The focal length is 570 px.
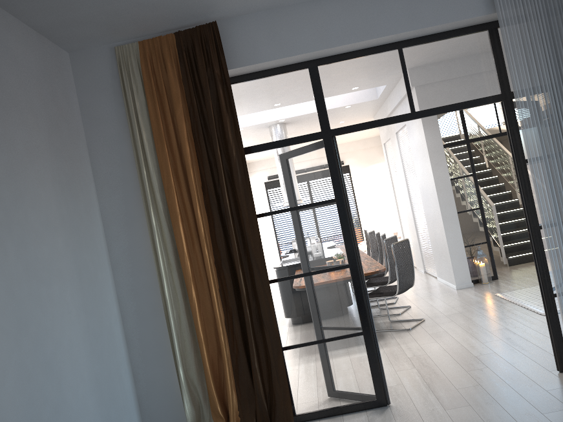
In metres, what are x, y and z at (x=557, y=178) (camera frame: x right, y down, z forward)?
(1.96, -0.23, 4.05)

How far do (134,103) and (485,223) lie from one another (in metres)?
6.15

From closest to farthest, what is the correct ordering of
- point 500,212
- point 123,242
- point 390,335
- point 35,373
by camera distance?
point 35,373 < point 123,242 < point 390,335 < point 500,212

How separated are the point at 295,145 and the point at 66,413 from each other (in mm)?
2413

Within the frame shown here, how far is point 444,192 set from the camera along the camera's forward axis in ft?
27.8

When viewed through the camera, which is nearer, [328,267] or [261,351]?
[261,351]

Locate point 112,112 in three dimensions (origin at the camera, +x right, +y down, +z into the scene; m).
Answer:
(-1.24, -0.73, 4.24)

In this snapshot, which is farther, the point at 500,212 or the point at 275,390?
the point at 500,212

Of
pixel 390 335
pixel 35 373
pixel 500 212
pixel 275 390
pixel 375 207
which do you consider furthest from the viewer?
pixel 375 207

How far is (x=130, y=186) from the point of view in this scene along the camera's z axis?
13.9 feet

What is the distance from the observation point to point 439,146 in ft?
27.8

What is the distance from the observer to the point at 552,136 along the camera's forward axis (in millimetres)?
4049

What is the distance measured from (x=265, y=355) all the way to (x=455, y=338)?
8.57 feet

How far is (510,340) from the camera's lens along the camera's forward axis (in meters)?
5.39

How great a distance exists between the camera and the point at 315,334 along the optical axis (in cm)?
439

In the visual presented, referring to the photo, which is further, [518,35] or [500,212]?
[500,212]

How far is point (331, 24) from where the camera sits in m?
4.17

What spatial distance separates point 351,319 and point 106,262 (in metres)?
1.87

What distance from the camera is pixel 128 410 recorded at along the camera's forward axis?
4.00m

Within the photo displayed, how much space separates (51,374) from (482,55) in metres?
3.66

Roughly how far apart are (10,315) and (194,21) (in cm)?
241

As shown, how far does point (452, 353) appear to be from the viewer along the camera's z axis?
5336mm

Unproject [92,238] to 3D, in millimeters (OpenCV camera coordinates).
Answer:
(-1309, 193, 3989)
